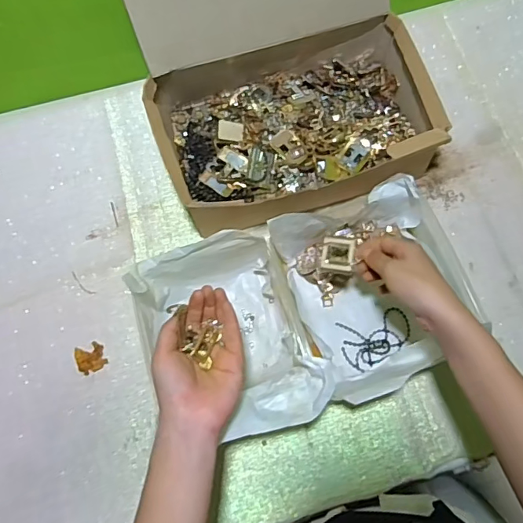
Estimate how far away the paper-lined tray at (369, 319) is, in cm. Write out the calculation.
Edge pixels: (288, 214), (365, 403)
True span ~ 23.5 cm
Apparent span = sqrt((365 - 288)**2 + (403 - 214)**2) = 204 px
Focal length ~ 480 px
Distance = focal length * true span / apparent span = 480 * 23.5 / 204 = 55.3 cm
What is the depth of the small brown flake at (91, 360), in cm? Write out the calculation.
Edge pixels: (75, 363), (104, 352)
True span ~ 3.7 cm
Apparent span = sqrt((104 - 75)**2 + (363 - 352)**2) = 31 px
Distance = focal length * true span / apparent span = 480 * 3.7 / 31 = 57.3 cm
